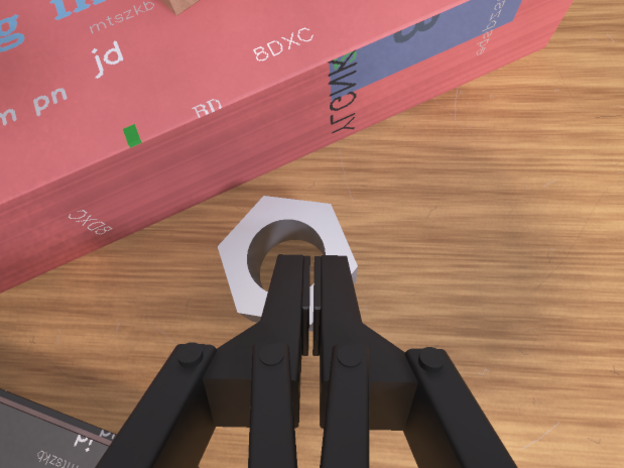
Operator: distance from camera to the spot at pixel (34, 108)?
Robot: around 12.0 cm
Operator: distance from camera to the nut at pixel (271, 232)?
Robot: around 13.6 cm
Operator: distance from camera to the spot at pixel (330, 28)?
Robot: around 12.1 cm
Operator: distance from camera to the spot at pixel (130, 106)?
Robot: around 11.8 cm
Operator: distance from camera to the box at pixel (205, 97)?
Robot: around 11.7 cm
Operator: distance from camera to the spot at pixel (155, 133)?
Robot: around 11.4 cm
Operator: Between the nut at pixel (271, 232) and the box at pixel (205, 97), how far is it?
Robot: around 4.7 cm
